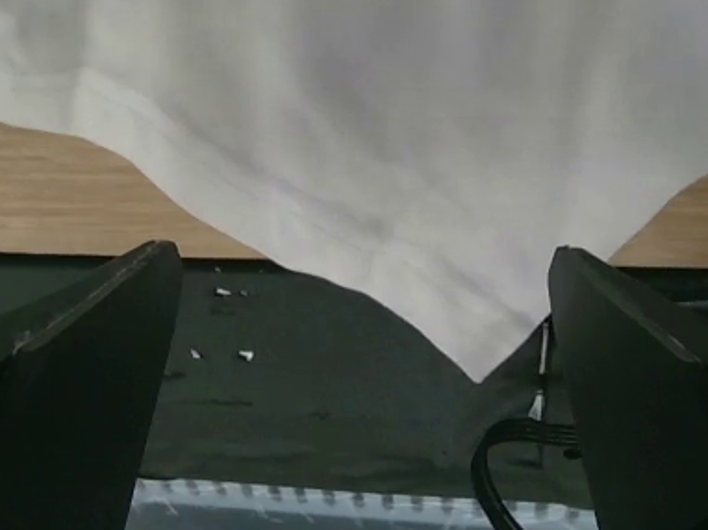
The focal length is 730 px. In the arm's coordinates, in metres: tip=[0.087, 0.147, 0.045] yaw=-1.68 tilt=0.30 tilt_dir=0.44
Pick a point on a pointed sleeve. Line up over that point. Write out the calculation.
Pointed sleeve: at (390, 67)
Going straight down, the gripper lands at: (386, 163)
Error right in the image ≈ 0.001 m
Error up in the image ≈ 0.026 m
Image right, in the arm's axes = (cos(yaw), sin(yaw)) = (cos(-1.68), sin(-1.68)) = (-0.109, -0.994)
Image up, in the arm's axes = (-sin(yaw), cos(yaw)) = (0.994, -0.109)
Move = error right · image right + error up · image up = 0.001 · (-0.109, -0.994) + 0.026 · (0.994, -0.109) = (0.026, -0.004) m
Goal = tip + move = (0.087, 0.147) + (0.026, -0.004) = (0.113, 0.143) m
Distance to move = √(0.026² + (-0.004)²) = 0.026 m
Lined up to begin with (within 0.02 m)? 0.026 ≥ 0.02, so no
